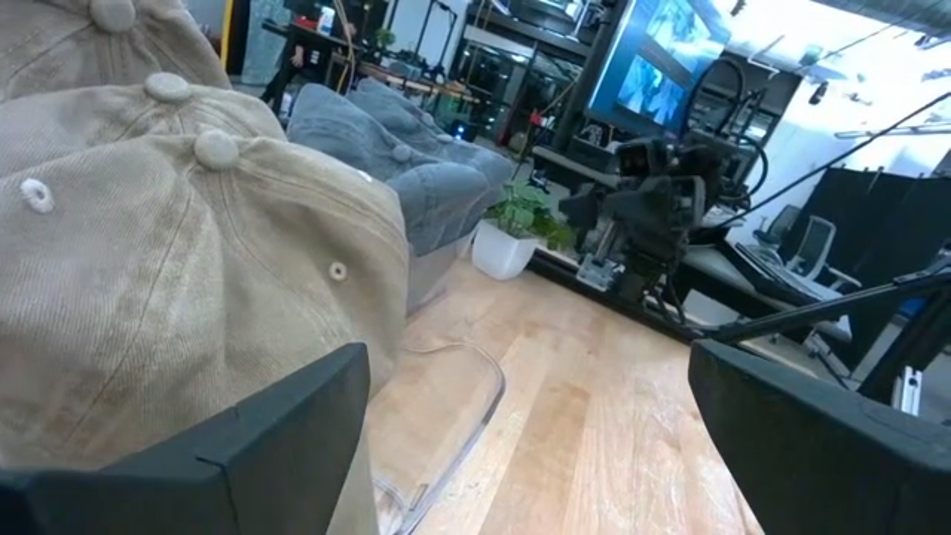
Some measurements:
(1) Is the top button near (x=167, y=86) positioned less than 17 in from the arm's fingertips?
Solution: yes
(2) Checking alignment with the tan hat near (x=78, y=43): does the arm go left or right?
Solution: left
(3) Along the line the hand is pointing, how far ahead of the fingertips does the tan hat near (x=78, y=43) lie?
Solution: approx. 10.4 cm
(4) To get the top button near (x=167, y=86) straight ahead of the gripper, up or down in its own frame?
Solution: up
